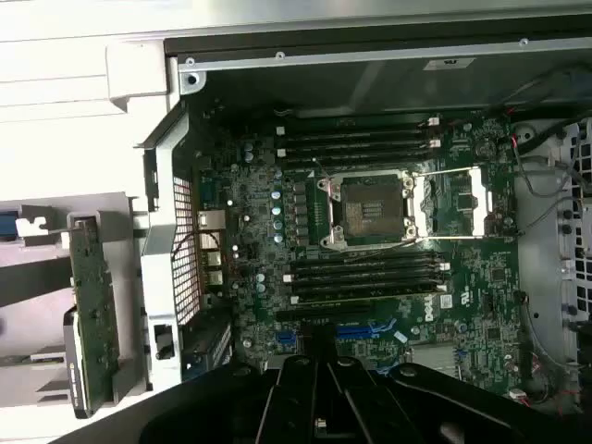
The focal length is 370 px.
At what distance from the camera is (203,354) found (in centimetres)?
24.9

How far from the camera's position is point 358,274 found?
354mm

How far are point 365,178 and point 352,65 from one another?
0.504 feet

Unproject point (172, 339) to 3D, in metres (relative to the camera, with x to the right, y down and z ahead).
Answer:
(-0.069, 0.063, 0.204)

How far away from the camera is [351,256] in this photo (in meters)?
0.35

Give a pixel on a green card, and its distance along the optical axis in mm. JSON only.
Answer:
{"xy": [92, 304], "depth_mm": 308}

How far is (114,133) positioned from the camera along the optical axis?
1.201 feet

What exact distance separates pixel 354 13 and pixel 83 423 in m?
0.50

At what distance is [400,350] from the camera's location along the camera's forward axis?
0.36 m

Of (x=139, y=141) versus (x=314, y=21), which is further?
(x=314, y=21)

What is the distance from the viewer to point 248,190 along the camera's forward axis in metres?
0.35

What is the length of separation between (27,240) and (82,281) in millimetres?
82

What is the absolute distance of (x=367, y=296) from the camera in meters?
0.35

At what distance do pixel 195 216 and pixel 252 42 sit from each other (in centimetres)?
16.6

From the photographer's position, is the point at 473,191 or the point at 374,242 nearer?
the point at 473,191

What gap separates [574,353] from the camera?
14.41 inches

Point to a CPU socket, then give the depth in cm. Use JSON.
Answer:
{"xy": [371, 208], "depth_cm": 35.3}

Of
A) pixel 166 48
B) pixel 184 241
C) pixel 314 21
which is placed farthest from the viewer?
pixel 314 21

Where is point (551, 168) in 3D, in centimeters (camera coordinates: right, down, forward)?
(26.3, -5.9, 36.9)
